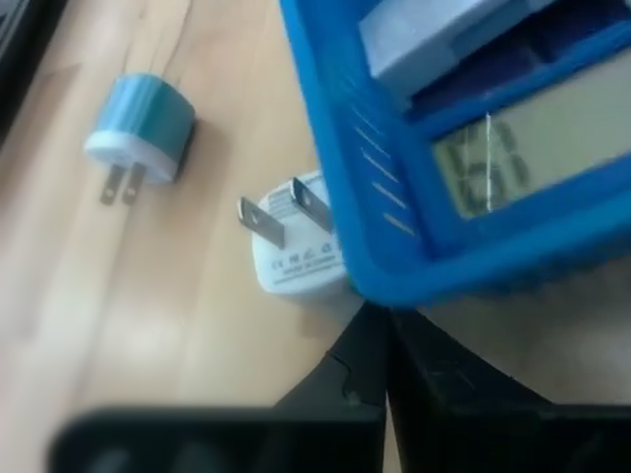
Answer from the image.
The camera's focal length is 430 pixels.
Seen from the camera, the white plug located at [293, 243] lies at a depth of 11.7 cm.
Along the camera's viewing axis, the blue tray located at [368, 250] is 8.8 cm out.
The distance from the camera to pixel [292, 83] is 17.3 cm.
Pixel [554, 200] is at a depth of 10.8 cm.
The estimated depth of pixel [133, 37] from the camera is 24.9 cm.
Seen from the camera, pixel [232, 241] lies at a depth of 15.8 cm.
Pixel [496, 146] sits 12.2 cm from the camera.
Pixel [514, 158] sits 11.8 cm from the camera.
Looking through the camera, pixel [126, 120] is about 16.7 cm away.
